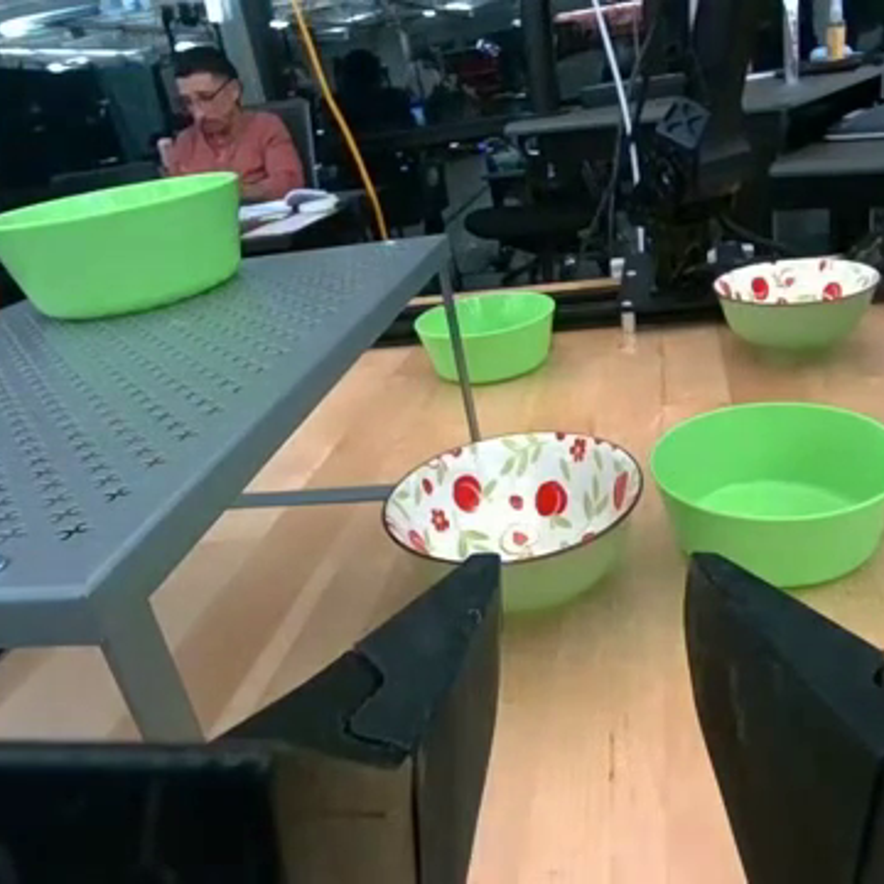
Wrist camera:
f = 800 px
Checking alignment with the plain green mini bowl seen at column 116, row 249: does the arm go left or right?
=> left
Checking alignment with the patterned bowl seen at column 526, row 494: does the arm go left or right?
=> left
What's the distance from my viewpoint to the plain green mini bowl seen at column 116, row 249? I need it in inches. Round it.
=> 14
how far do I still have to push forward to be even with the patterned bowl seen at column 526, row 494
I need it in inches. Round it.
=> 12
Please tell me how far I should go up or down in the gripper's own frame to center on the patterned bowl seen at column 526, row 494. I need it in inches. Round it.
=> down: 4
